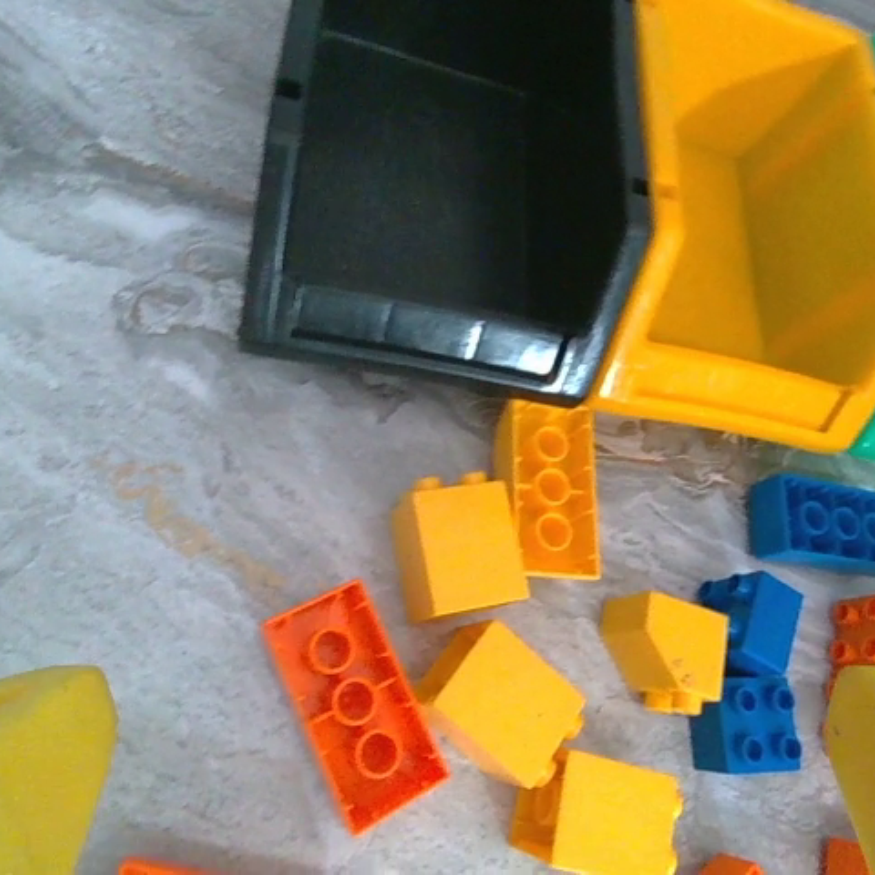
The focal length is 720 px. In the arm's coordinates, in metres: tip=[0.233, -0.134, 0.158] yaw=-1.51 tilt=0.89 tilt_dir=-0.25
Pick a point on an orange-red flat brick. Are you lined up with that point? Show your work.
Orange-red flat brick: pixel (356, 702)
Going straight down, the gripper lands at: (310, 720)
Gap right in the image ≈ 0.013 m
Gap up in the image ≈ 0.005 m
Image right, in the arm's axes = (cos(yaw), sin(yaw)) = (cos(-1.51), sin(-1.51)) = (0.061, -0.998)
Image up, in the arm's axes = (-sin(yaw), cos(yaw)) = (0.998, 0.061)
Move = gap right × image right + gap up × image up = 0.013 × (0.061, -0.998) + 0.005 × (0.998, 0.061) = (0.006, -0.013) m
Goal = tip + move = (0.233, -0.134) + (0.006, -0.013) = (0.239, -0.147) m
Distance to move = √(0.006² + (-0.013)²) = 0.014 m
Lined up (within 0.02 m)? 0.014 < 0.02, so yes
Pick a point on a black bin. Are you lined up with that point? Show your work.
Black bin: pixel (451, 203)
Going straight down, the gripper lands at: (310, 720)
Gap right in the image ≈ 0.043 m
Gap up in the image ≈ 0.202 m
Image right, in the arm's axes = (cos(yaw), sin(yaw)) = (cos(-1.51), sin(-1.51)) = (0.061, -0.998)
Image up, in the arm's axes = (-sin(yaw), cos(yaw)) = (0.998, 0.061)
Move = gap right × image right + gap up × image up = 0.043 × (0.061, -0.998) + 0.202 × (0.998, 0.061) = (0.204, -0.031) m
Goal = tip + move = (0.233, -0.134) + (0.204, -0.031) = (0.437, -0.165) m
Distance to move = √(0.204² + (-0.031)²) = 0.206 m
Lined up (within 0.02 m)? 0.206 ≥ 0.02, so no
